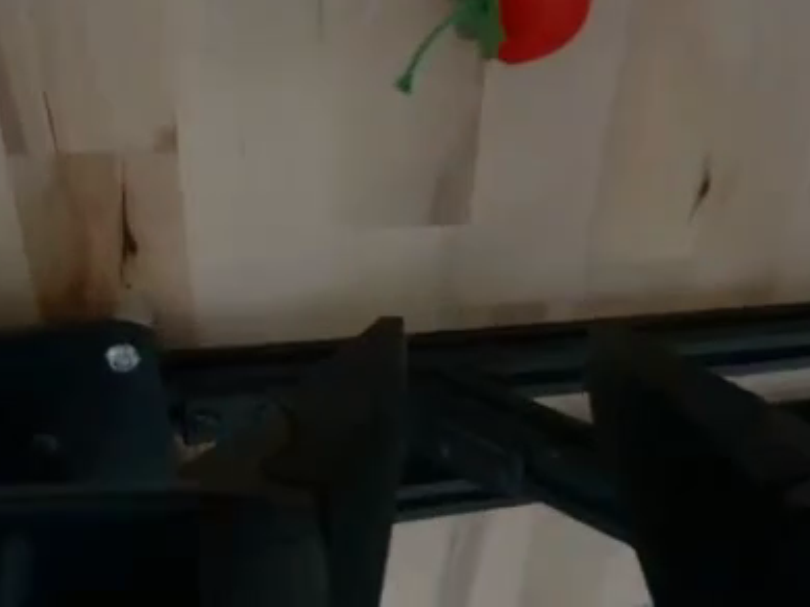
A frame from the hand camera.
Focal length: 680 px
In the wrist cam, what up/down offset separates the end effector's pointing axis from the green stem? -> 5.1cm up
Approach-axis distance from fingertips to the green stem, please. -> 8.8cm
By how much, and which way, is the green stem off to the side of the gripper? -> 0.5cm to the left
